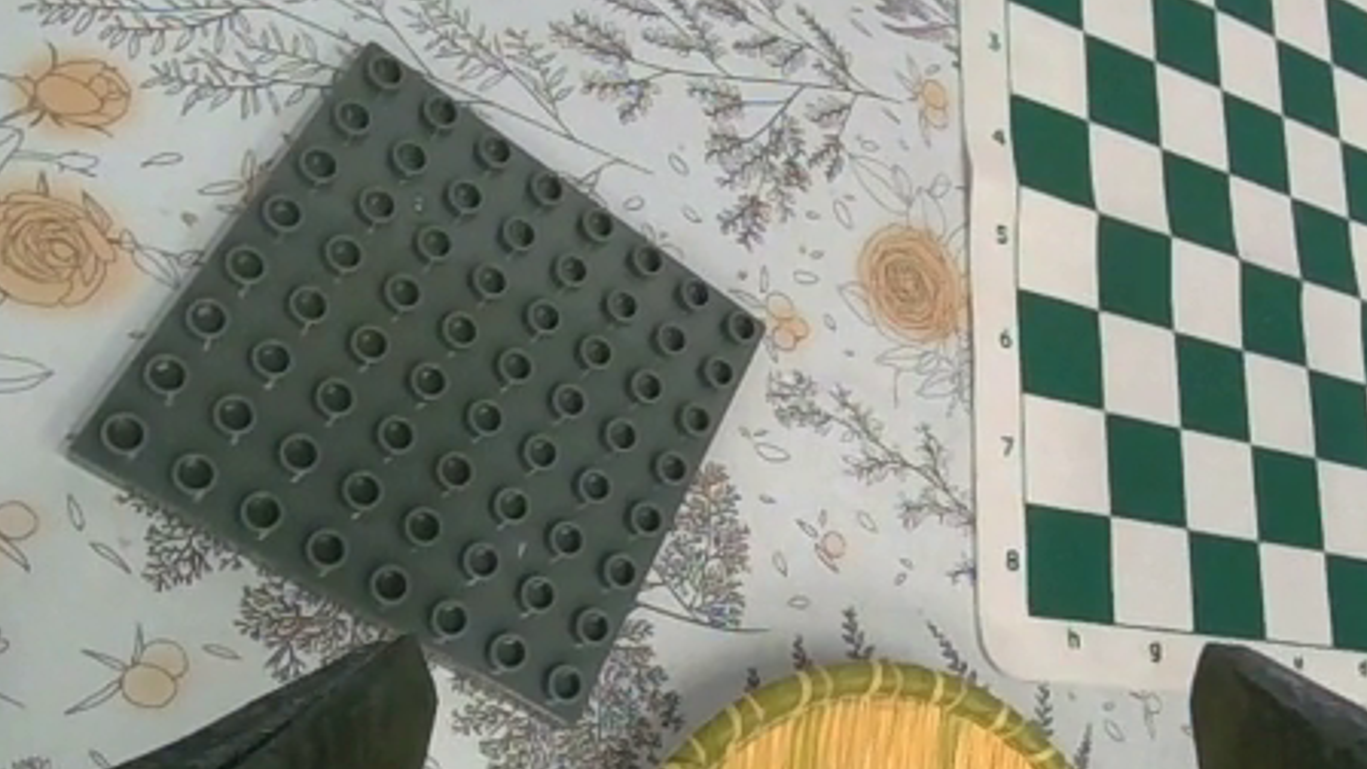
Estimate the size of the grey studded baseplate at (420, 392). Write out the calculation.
Physical size ≈ 12.5 cm
Endpoints: (216, 244), (650, 559)
Size in pixels = √((650 - 216)² + (559 - 244)²) = 536 px
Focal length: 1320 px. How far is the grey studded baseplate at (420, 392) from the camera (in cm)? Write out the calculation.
Distance from the camera = focal length × physical size / size in pixels = 1320 × 12.5 / 536 = 30.8 cm
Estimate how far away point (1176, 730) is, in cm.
43.7
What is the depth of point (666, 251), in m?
0.371
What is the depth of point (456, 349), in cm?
32.0
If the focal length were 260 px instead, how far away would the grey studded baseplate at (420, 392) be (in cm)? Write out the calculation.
Distance from the camera = focal length × physical size / size in pixels = 260 × 12.5 / 536 = 6.1 cm
